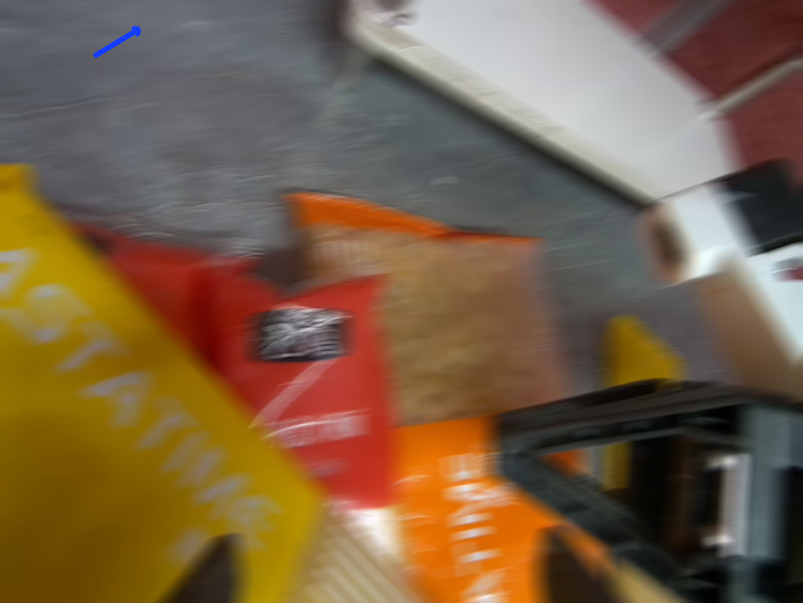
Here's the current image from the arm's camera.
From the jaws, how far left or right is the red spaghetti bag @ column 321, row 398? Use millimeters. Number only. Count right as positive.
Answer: -28
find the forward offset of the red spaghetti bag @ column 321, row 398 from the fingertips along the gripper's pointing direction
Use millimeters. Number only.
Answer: 98
